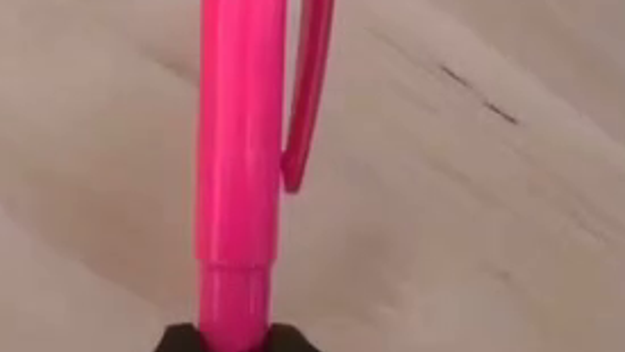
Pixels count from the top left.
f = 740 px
What margin of depth does pixel <457, 57> have over pixel <262, 3>? A rough figure will do.
Answer: about 0.09 m
Need depth of pixel <192, 130> from the camera. A rough figure will do.
Answer: about 0.17 m
From the camera, how far is pixel <394, 162>? A rough figure will do.
Answer: about 0.18 m
Camera distance of pixel <432, 337>? A rough figure will do.
Answer: about 0.18 m
How far into the scene is pixel <94, 282>, counting from the camera? A rough figure will do.
Answer: about 0.17 m
